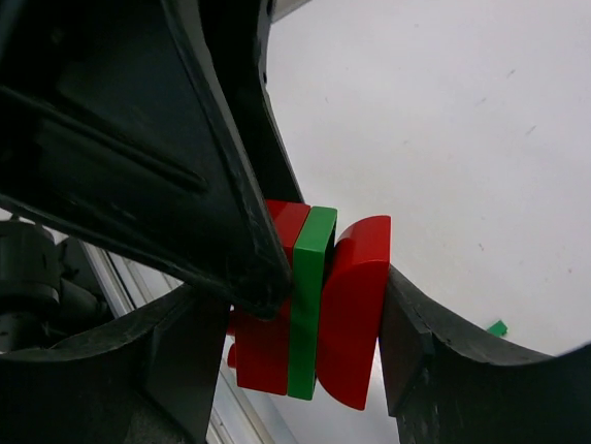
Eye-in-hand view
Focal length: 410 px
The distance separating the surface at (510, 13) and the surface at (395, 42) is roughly fifteen centimetres.
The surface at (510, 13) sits fifty-one centimetres from the camera.
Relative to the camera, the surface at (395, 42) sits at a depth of fifty-two centimetres.
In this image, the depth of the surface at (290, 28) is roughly fifty-eight centimetres.
